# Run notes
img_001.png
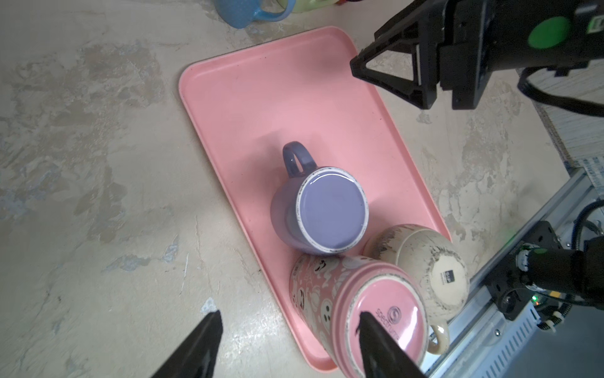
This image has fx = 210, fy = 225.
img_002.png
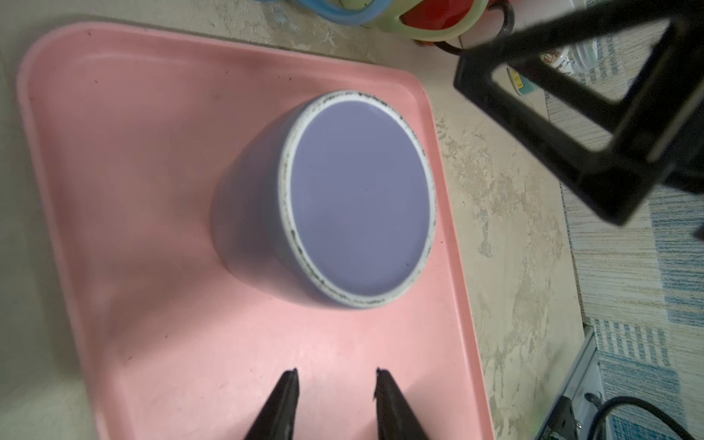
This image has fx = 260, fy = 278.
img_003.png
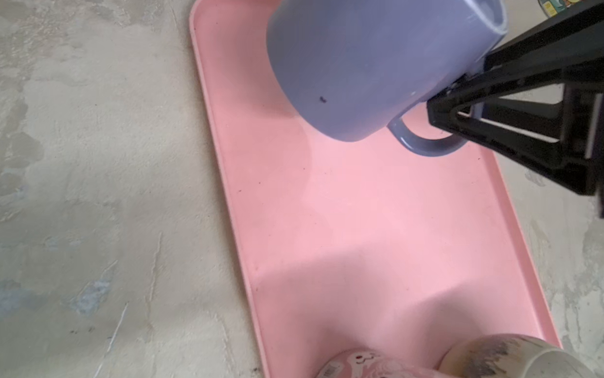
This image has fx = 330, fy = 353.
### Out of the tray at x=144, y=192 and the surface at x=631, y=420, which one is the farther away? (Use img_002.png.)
The surface at x=631, y=420.

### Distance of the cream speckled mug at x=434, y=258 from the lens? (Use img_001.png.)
211 mm.

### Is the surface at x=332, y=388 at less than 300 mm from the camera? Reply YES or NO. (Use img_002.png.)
YES.

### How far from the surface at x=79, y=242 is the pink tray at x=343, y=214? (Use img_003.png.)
167 mm.

